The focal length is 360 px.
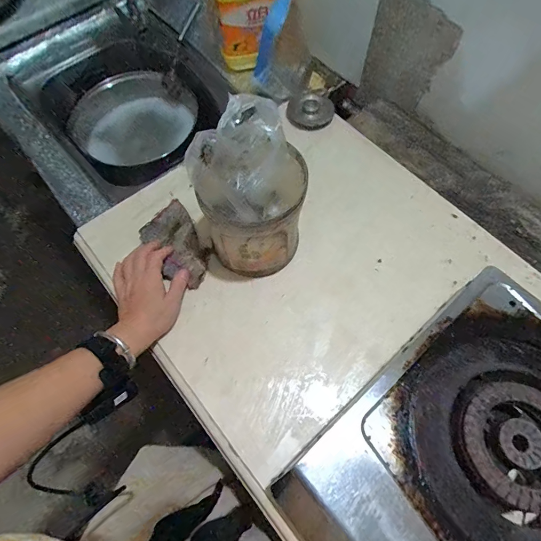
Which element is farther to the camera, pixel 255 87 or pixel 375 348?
pixel 255 87

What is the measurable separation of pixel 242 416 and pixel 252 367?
0.061m

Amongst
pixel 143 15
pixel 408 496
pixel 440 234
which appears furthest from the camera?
pixel 143 15

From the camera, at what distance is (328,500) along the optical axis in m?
0.341

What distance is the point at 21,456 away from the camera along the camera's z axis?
1.103 feet

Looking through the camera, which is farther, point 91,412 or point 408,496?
point 91,412

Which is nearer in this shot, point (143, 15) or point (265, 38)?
point (265, 38)

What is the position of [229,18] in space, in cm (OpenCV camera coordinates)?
(-7.9, -48.6, 70.0)

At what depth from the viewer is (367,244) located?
0.555m

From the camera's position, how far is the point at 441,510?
0.338 m

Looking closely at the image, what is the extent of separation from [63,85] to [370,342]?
883mm

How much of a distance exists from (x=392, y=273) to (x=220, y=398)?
0.993 feet

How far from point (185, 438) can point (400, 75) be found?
2.395 ft

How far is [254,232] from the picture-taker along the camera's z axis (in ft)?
1.378

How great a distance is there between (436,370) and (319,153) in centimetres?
39.5

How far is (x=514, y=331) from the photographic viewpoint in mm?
415

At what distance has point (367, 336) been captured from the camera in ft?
1.637

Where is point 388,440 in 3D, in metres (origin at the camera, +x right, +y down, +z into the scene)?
(0.118, 0.170, 0.363)

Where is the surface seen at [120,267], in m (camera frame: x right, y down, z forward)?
(-0.209, -0.005, 0.507)

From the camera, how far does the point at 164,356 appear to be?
48.3 cm

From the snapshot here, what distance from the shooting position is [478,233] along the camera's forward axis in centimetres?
56.4

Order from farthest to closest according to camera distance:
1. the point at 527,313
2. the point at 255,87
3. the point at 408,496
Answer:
the point at 255,87
the point at 527,313
the point at 408,496

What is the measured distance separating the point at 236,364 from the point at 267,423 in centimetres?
8.5
